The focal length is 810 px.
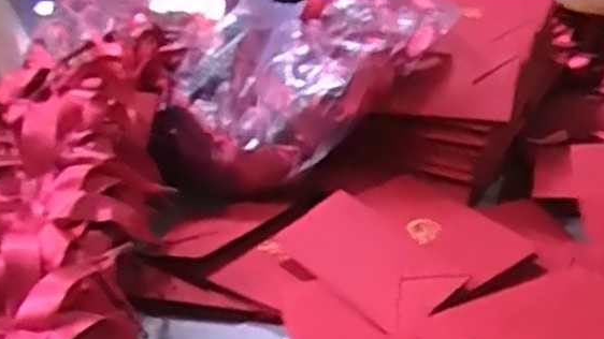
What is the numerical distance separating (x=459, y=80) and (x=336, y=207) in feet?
0.49

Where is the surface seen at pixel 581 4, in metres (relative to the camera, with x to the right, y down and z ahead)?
(0.377, -0.222, 1.076)

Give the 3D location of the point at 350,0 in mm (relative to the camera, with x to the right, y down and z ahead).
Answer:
(43, -148, 700)

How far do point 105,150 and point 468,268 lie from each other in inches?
10.32

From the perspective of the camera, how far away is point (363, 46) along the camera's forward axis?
653mm

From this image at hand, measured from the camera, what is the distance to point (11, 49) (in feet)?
3.12

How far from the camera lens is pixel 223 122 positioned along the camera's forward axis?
68.5 centimetres

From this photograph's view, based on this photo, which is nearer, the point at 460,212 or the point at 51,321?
the point at 51,321

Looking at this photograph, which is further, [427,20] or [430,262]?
[427,20]

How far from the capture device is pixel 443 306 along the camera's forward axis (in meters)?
0.53

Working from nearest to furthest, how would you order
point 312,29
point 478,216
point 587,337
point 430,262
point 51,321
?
1. point 51,321
2. point 587,337
3. point 430,262
4. point 478,216
5. point 312,29

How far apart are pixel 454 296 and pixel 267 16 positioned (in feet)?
1.23

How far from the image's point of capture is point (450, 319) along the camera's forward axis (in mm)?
519

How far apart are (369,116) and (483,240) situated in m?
0.14

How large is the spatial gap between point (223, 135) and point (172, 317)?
0.16 m

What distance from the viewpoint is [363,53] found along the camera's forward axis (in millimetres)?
648

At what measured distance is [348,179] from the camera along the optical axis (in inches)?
26.38

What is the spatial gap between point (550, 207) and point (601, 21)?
351 mm

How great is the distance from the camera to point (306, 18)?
0.70 m

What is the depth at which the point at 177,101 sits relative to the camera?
0.68 m

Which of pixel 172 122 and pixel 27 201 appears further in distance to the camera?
pixel 172 122

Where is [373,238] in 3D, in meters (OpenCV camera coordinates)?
(0.053, 0.051, 0.598)

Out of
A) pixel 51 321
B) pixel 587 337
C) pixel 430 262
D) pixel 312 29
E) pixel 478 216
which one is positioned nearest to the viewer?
pixel 51 321
